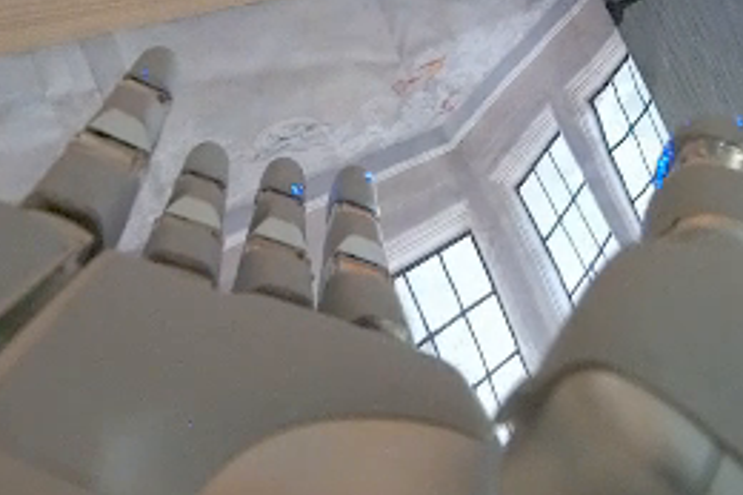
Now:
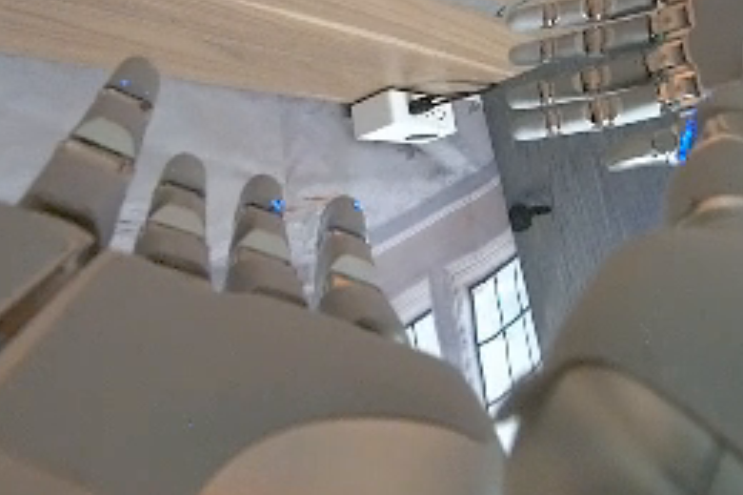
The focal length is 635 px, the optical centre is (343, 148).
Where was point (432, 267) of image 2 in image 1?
[552, 91]
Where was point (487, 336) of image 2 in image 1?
[616, 140]
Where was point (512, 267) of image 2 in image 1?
[627, 67]
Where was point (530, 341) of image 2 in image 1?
[658, 136]
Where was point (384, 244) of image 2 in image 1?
[499, 87]
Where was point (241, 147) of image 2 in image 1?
[348, 37]
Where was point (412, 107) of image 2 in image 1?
out of view
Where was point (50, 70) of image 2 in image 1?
[176, 27]
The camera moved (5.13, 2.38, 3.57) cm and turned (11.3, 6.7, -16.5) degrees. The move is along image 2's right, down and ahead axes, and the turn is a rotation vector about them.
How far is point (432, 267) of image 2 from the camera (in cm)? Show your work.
Same point in image 1: (552, 91)
Lens distortion: small, but non-square pixels can throw off triangulation
Depth by eye ≈ 89.0 cm
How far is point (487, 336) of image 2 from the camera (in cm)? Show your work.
Same point in image 1: (616, 140)
Lens distortion: small, but non-square pixels can throw off triangulation
Depth by eye ≈ 94.3 cm
